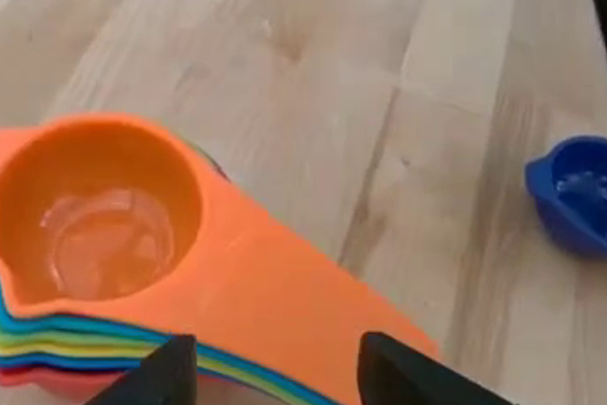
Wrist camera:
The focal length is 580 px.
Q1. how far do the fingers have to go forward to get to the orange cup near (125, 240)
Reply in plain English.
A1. The orange cup: 57 mm.

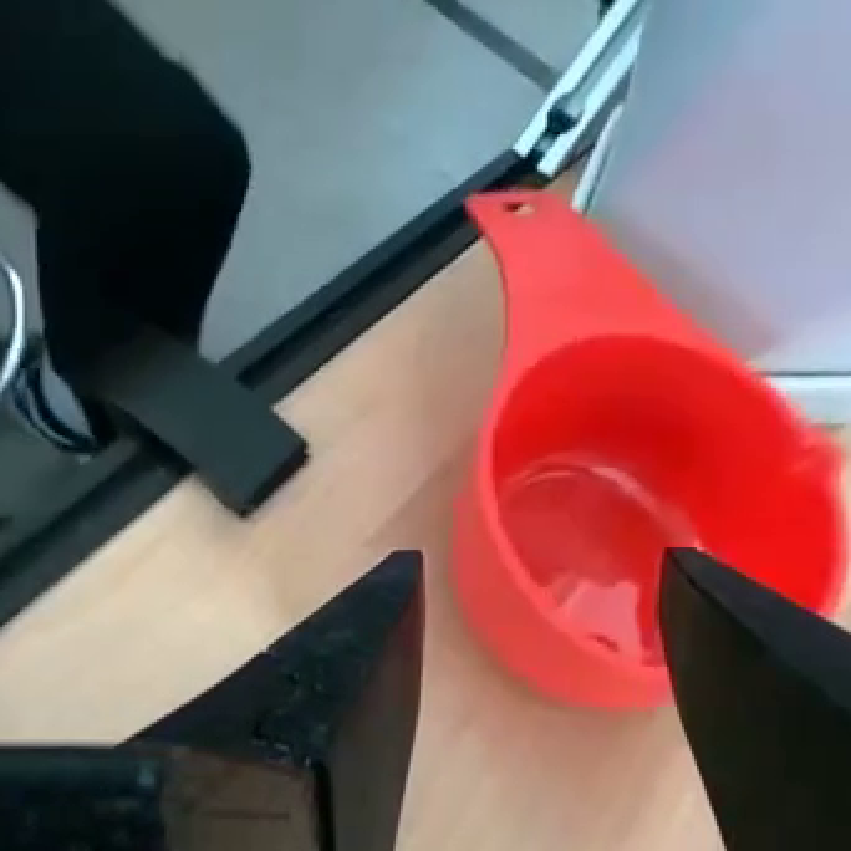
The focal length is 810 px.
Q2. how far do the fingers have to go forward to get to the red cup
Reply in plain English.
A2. The red cup: 109 mm.

